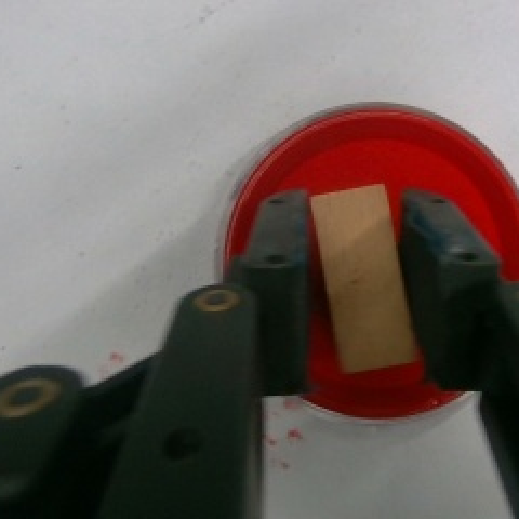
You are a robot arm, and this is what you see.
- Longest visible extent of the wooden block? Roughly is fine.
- ~4 cm
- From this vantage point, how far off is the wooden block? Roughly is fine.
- ~10 cm
